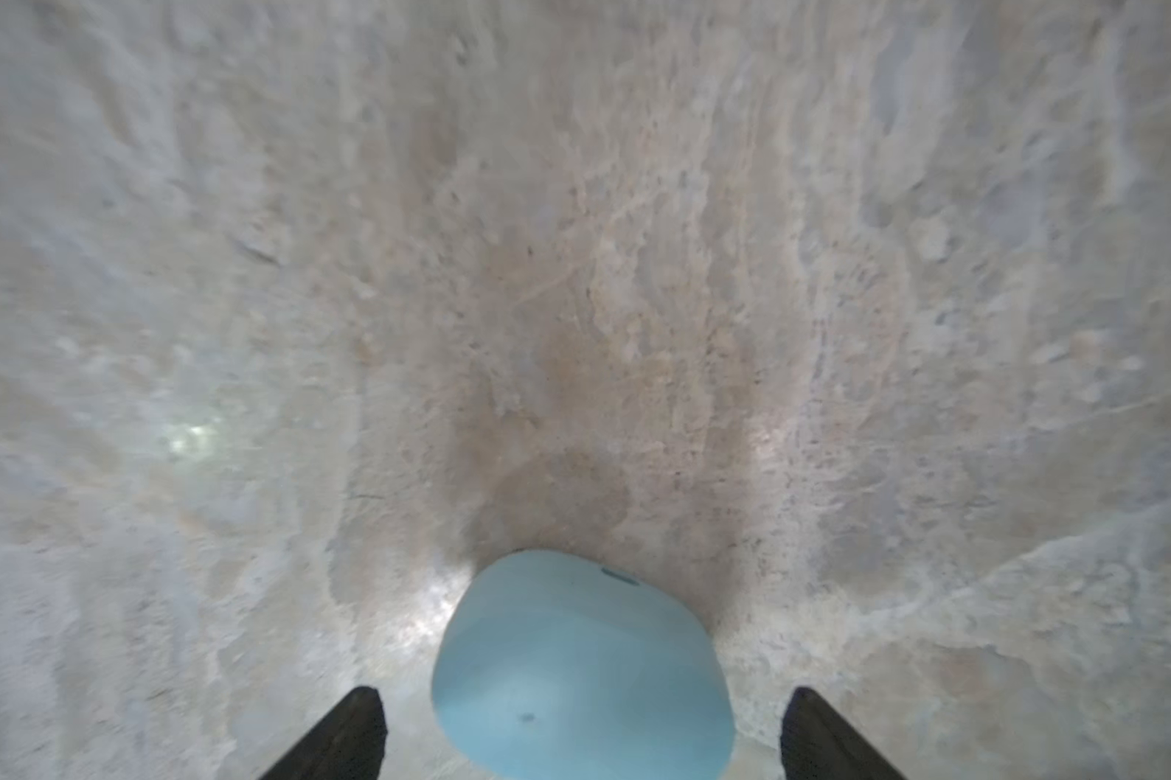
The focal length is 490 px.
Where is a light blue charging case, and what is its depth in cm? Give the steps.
Pixel: (580, 696)
Endpoints: (447, 629), (733, 741)
Size in pixels = √((733 - 447)² + (741 - 629)²) = 307 px
Physical size ≈ 5.9 cm
Depth = focal length × physical size / size in pixels = 490 × 5.9 / 307 = 9.4 cm
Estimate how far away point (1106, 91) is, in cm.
8.0
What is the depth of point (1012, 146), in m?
0.083
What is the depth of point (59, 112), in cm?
8.8
